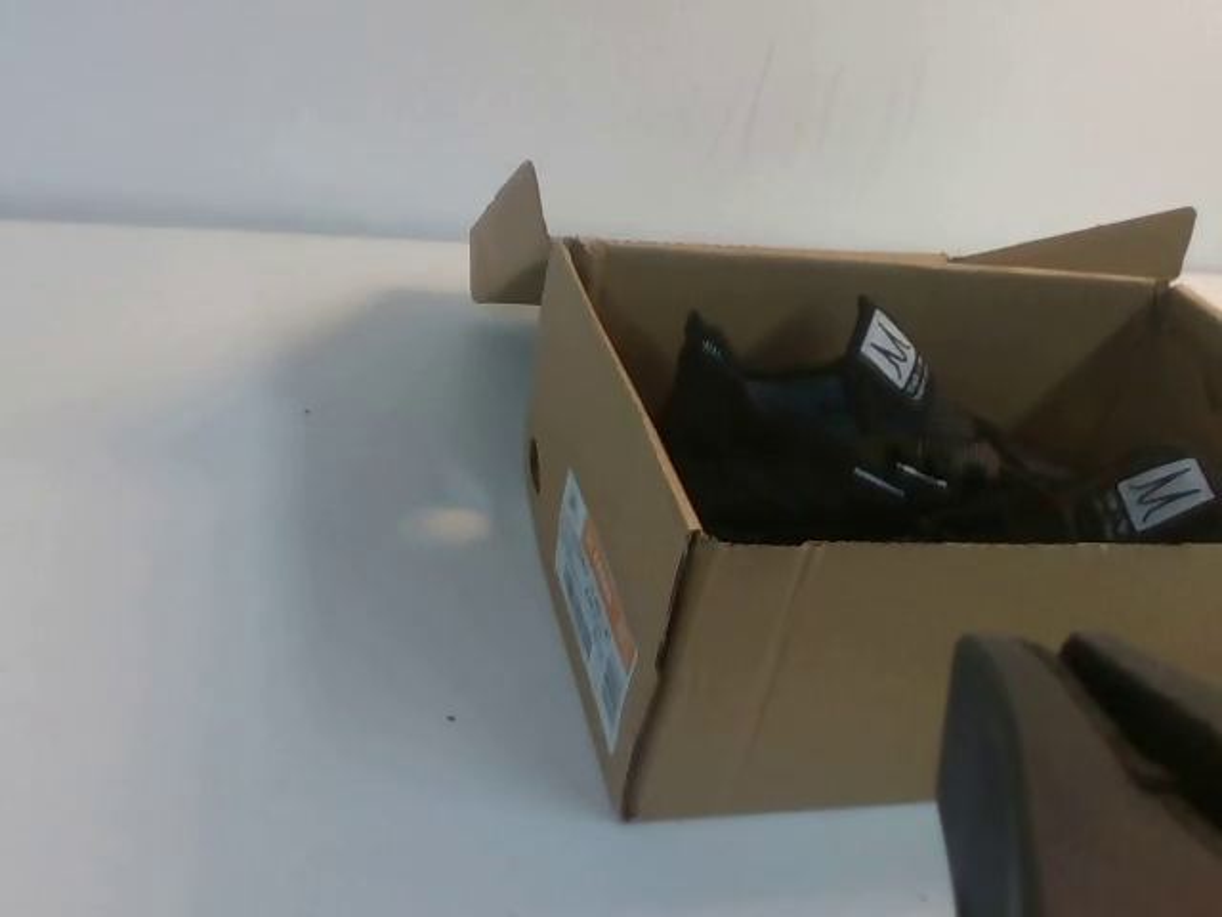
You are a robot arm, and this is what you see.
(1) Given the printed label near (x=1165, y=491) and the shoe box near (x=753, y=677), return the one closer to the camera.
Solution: It's the shoe box.
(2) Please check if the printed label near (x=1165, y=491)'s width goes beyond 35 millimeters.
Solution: no
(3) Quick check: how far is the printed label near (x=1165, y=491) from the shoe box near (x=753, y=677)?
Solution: That's roughly 180 millimeters.
